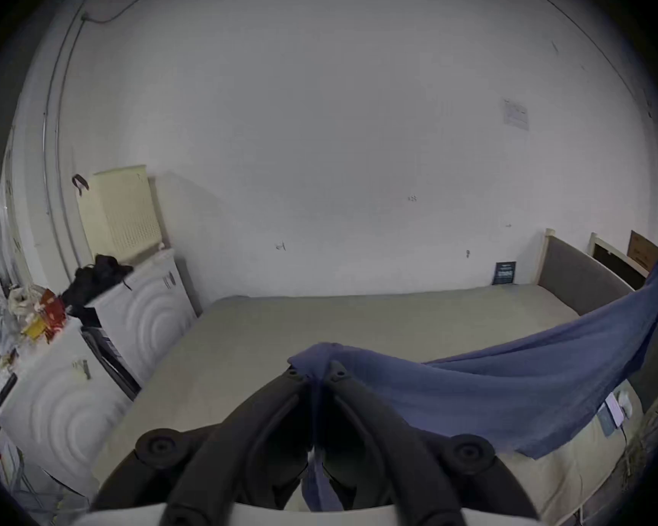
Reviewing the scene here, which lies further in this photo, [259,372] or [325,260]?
[325,260]

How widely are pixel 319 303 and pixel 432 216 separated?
696 millimetres

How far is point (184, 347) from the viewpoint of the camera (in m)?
0.76

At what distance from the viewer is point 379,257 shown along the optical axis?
104.8 centimetres

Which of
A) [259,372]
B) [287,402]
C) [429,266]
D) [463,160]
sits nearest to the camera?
[287,402]

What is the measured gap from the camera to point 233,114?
2.621 feet

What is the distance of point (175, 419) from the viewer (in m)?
0.44

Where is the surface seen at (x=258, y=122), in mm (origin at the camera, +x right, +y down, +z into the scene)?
(-309, -646, 820)

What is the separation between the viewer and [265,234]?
1.03 metres

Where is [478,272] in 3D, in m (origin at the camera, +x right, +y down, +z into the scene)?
(0.852, 0.048, 1.045)

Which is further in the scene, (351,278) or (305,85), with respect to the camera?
(351,278)

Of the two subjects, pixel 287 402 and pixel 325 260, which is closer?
pixel 287 402

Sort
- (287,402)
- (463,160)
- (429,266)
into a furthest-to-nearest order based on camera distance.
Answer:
(429,266) > (463,160) > (287,402)

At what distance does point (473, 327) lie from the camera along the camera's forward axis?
74.9 centimetres

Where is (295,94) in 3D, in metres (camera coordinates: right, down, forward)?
(-0.135, -0.751, 0.764)

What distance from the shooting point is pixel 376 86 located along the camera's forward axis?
0.73 m

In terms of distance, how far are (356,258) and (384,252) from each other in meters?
0.14

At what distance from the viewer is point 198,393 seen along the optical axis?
1.805 feet

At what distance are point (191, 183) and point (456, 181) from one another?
133.2 cm

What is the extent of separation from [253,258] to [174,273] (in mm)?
459

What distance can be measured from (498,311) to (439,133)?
86.6 centimetres

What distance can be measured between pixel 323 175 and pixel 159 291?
0.97m

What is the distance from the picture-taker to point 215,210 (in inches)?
39.19
